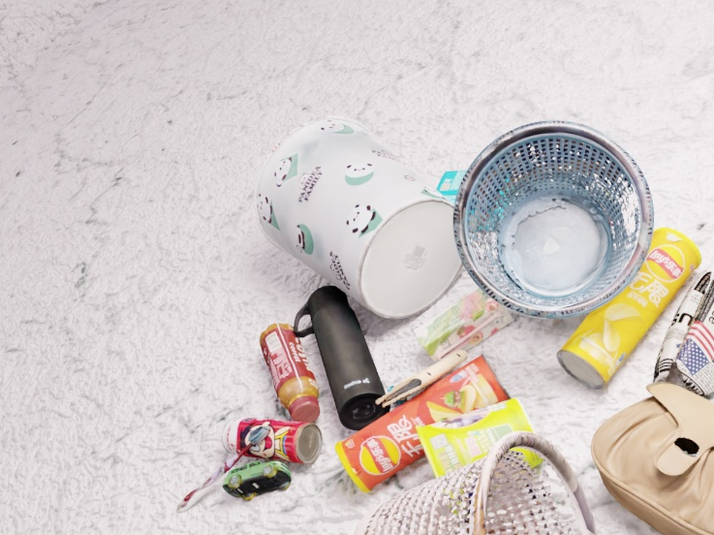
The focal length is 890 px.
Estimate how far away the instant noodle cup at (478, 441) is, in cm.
101.1
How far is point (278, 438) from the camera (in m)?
1.16
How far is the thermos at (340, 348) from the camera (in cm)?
122.5
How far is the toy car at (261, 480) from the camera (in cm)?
115.4
